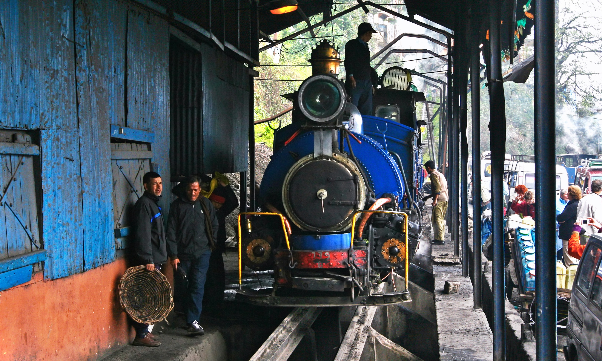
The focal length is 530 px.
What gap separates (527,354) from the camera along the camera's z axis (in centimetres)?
510

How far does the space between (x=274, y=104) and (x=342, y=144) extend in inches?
863

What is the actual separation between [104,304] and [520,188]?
28.0ft

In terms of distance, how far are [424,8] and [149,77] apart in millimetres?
7731

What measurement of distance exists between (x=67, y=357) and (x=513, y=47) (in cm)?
521

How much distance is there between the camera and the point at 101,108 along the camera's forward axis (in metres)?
4.91

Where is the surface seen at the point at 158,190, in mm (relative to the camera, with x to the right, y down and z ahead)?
(-1458, 107, 5371)

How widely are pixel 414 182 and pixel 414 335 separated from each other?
2277mm

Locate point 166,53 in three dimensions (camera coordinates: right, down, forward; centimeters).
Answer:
(-163, -154, 636)

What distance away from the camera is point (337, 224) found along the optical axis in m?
5.68

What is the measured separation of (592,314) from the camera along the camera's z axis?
439 cm

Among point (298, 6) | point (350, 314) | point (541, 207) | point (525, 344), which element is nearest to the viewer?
point (541, 207)

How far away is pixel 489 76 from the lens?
514cm

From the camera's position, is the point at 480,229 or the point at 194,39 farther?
the point at 194,39

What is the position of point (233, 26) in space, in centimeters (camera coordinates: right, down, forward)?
(-118, -268, 917)

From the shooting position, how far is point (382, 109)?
9195 mm

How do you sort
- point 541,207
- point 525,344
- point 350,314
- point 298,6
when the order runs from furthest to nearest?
point 298,6
point 350,314
point 525,344
point 541,207

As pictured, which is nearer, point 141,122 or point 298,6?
point 141,122

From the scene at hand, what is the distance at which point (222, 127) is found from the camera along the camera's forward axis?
27.7 ft

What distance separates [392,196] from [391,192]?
9 cm

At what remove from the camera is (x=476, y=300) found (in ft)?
22.6

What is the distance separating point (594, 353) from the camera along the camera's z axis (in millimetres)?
4148
